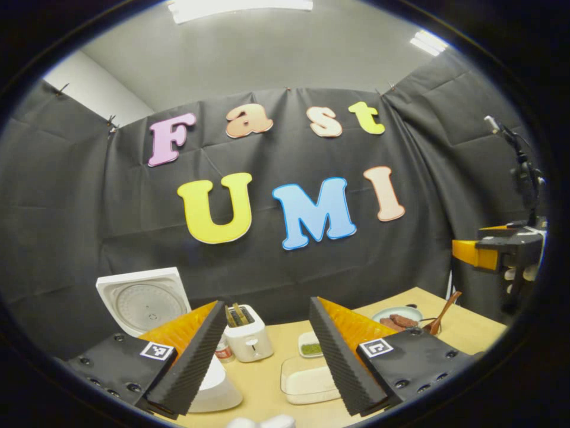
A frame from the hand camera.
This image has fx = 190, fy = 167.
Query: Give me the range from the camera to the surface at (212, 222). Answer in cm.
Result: 86.2
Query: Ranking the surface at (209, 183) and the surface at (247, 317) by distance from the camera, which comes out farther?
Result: surface at (209, 183)
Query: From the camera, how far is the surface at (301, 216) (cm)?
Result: 91.3
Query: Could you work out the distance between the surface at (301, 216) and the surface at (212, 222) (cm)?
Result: 42.9
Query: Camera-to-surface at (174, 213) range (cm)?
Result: 83.0
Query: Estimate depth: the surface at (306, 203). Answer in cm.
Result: 92.2
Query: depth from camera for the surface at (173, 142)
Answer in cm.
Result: 89.5
